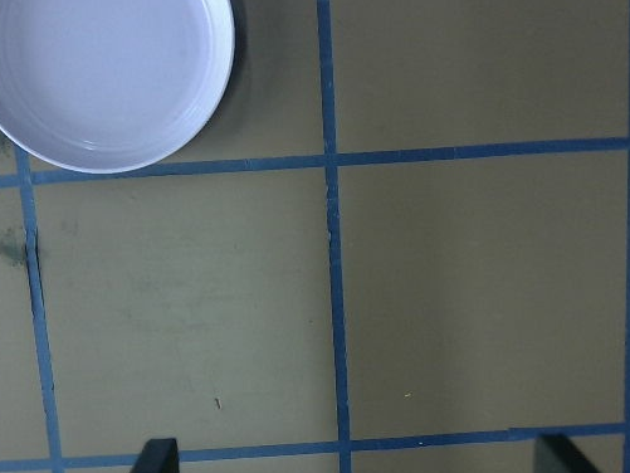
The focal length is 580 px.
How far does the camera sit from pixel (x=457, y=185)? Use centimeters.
The camera is 46.3 centimeters from pixel (x=457, y=185).
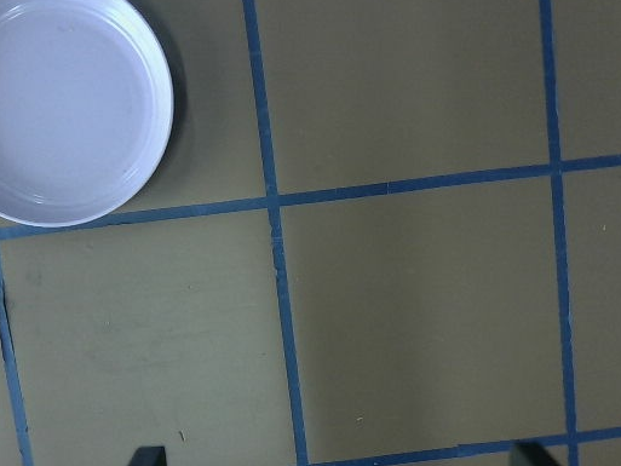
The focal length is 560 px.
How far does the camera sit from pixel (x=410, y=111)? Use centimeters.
The camera is 47.3 centimeters from pixel (x=410, y=111).
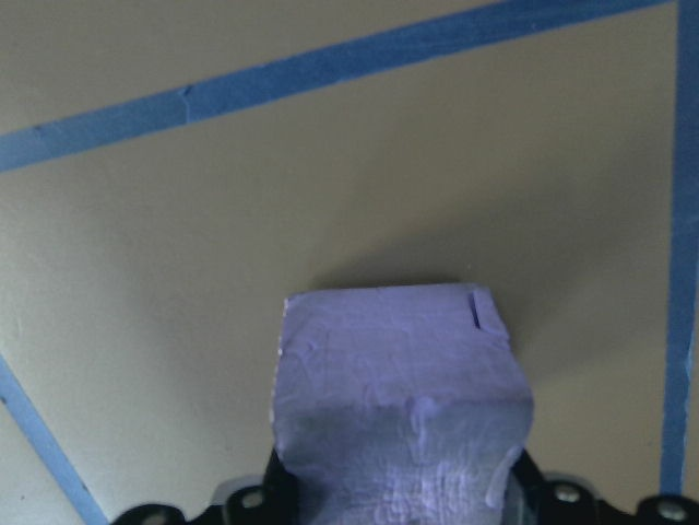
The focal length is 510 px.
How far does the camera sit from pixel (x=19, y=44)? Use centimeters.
The camera is 13.5 centimeters from pixel (x=19, y=44).
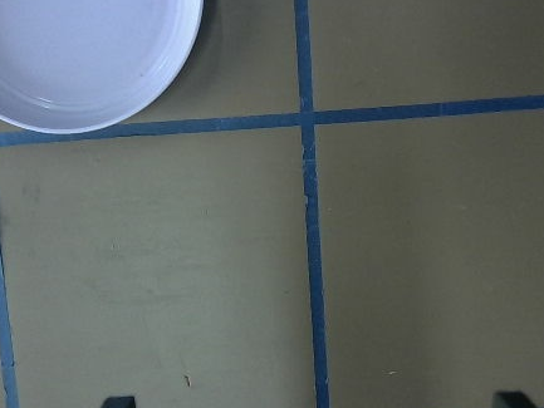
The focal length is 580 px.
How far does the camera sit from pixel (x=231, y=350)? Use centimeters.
The camera is 45.0 centimeters from pixel (x=231, y=350).
